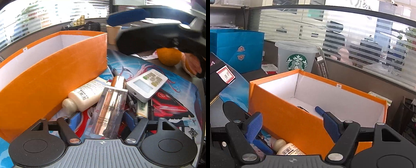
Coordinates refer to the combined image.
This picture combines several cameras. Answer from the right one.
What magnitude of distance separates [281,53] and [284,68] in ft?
0.173

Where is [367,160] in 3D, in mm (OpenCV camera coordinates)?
(25, 34, 56)

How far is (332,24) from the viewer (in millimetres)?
556

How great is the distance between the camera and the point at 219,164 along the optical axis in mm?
44

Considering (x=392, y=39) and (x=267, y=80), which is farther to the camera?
(x=392, y=39)

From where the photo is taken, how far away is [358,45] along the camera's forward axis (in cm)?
50.8

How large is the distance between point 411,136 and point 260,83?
443 millimetres

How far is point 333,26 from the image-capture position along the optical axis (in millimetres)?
555

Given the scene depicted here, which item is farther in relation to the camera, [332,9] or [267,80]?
[332,9]

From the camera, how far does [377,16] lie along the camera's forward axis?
43.7 cm

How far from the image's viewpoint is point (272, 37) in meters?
0.812

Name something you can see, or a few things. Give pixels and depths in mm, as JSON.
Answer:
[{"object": "blue gift bag", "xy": [229, 49], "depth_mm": 503}, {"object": "blue pen", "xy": [319, 109], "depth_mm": 425}]

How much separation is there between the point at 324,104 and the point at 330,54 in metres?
0.234

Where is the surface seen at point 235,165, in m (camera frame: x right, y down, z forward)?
(-0.031, 0.034, 0.047)

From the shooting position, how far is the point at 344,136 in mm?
76

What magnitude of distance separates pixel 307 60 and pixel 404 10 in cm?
449.1

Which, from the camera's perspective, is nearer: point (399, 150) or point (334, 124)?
point (399, 150)

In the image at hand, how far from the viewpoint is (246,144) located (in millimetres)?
64
